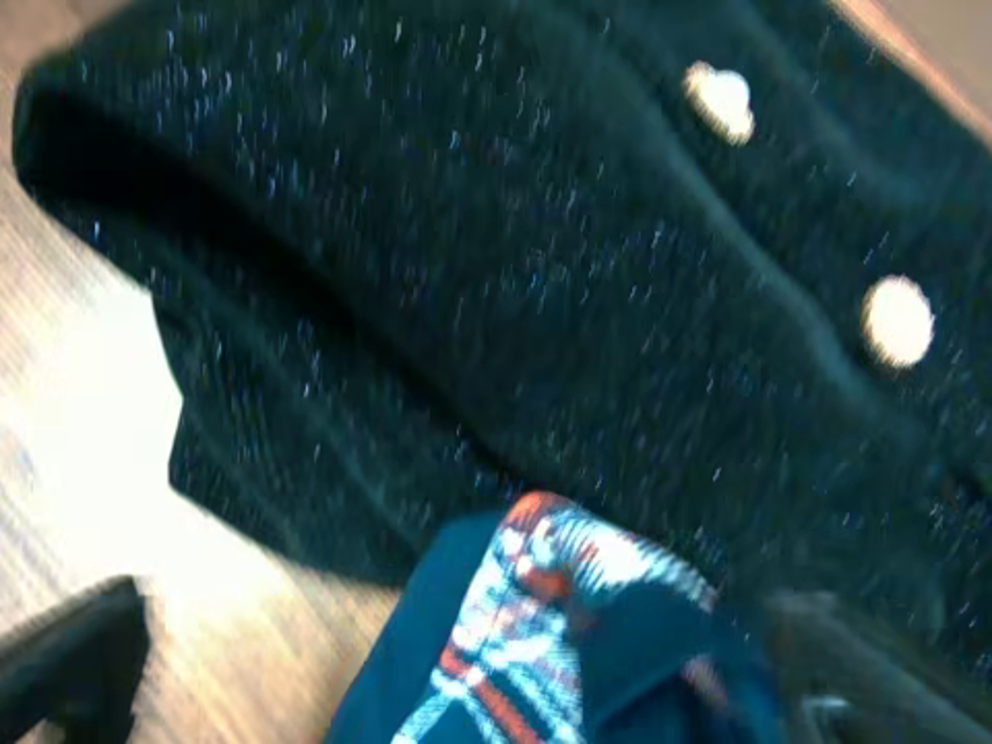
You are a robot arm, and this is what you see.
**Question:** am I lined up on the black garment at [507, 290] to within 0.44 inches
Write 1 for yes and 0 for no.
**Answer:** 0

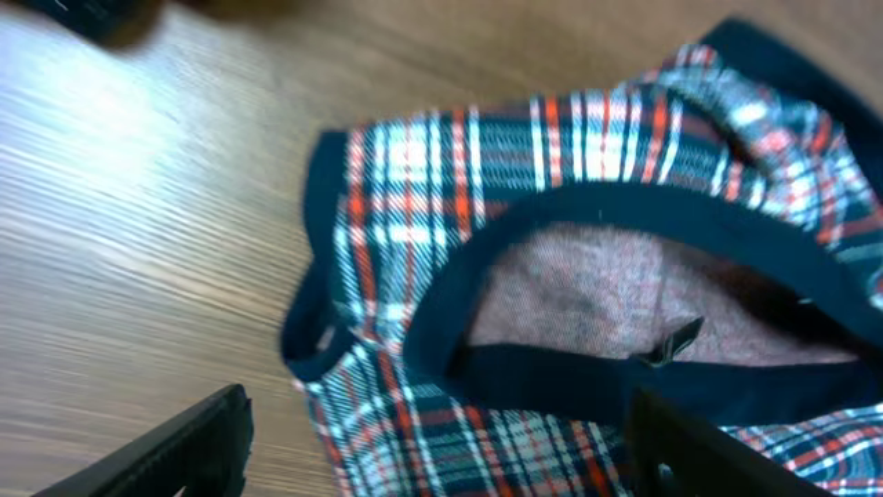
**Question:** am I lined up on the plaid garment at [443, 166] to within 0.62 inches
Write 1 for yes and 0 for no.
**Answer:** 0

